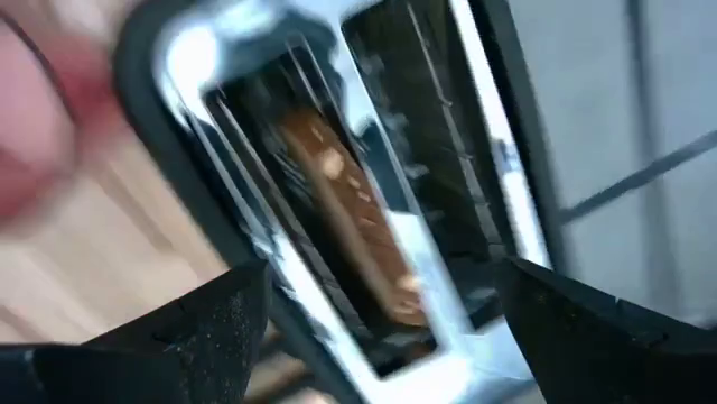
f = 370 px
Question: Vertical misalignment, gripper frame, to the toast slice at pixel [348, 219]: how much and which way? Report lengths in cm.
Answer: That's 0.2 centimetres up, gripper frame.

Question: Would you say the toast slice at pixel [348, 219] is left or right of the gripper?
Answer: Left, I think.

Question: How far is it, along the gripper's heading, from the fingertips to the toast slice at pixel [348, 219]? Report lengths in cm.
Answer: Roughly 3.1 centimetres ahead of the tips.

